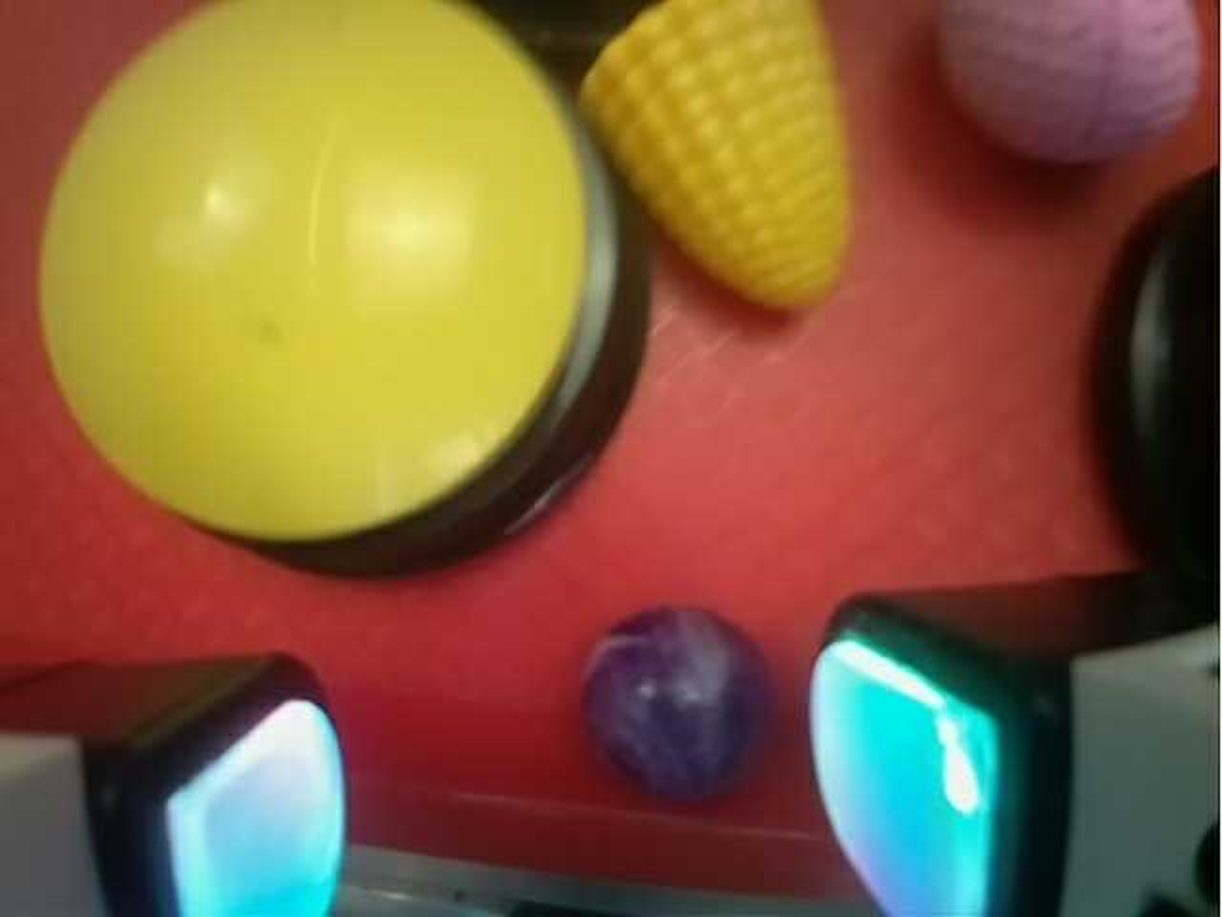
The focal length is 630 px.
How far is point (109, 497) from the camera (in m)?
0.108
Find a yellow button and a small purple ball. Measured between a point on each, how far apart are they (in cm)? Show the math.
Yellow button: at (314, 258), depth: about 6.7 cm
Small purple ball: at (676, 700), depth: about 7.8 cm
Difference across the image: about 6.6 cm
Depth difference = 7.8 - 6.7 = 1.1 cm
Total distance = sqrt(difference across the image^2 + depth difference^2) = sqrt(6.6^2 + 1.1^2) = 6.7 cm
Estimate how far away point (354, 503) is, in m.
0.071
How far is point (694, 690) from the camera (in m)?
0.078
